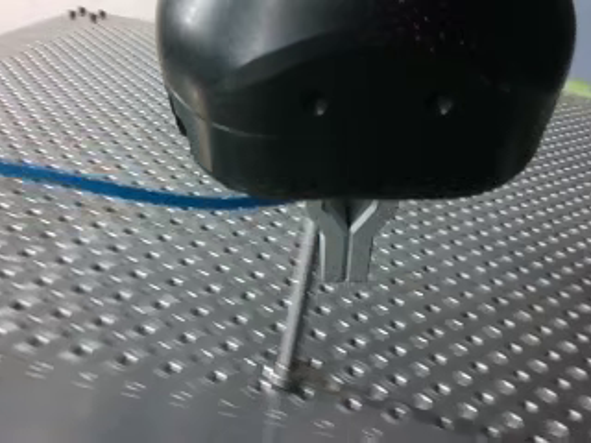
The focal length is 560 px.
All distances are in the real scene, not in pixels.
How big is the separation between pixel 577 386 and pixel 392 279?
0.108m

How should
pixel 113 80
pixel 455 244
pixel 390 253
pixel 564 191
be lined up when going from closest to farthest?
pixel 390 253
pixel 455 244
pixel 564 191
pixel 113 80

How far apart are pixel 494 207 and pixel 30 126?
0.366 meters

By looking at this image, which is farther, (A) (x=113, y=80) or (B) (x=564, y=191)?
(A) (x=113, y=80)

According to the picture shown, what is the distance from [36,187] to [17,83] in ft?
0.691

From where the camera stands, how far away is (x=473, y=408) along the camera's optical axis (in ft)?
0.811

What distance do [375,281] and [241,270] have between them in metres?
0.077

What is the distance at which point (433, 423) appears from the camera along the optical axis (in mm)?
237

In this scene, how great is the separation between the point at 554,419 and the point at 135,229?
0.243 metres

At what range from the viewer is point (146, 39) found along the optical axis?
73.1 cm

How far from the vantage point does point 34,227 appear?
1.063 ft

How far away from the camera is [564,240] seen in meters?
0.398

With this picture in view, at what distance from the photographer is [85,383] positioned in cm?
23.0

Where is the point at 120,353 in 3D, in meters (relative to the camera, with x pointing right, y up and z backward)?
(-0.077, -0.058, -0.247)

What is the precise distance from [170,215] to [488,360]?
0.206m

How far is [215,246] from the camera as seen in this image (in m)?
0.331

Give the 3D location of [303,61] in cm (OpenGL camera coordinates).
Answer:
(0.1, 2.1, -7.5)

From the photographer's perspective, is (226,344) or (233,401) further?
(226,344)

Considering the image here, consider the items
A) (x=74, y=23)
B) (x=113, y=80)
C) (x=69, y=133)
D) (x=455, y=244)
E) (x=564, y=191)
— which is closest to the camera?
(x=455, y=244)

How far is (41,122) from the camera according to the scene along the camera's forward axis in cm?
45.5

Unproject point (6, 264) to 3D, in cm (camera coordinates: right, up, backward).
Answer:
(-14.8, -2.2, -29.0)

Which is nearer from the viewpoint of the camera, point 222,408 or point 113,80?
point 222,408

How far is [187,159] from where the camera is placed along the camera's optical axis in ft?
1.416
